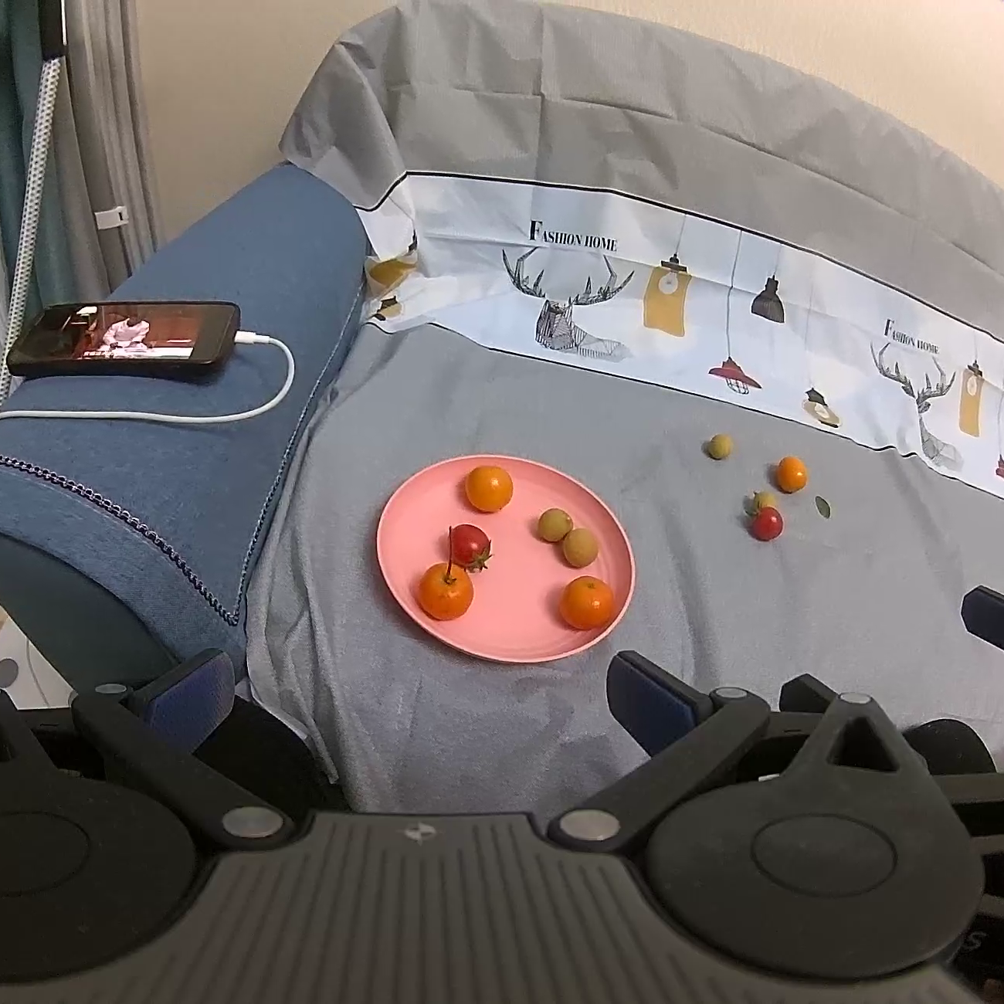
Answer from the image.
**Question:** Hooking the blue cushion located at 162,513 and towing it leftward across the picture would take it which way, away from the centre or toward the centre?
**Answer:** away from the centre

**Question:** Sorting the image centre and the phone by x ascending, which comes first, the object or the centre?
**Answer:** the object

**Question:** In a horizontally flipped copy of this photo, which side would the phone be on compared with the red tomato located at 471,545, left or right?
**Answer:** right

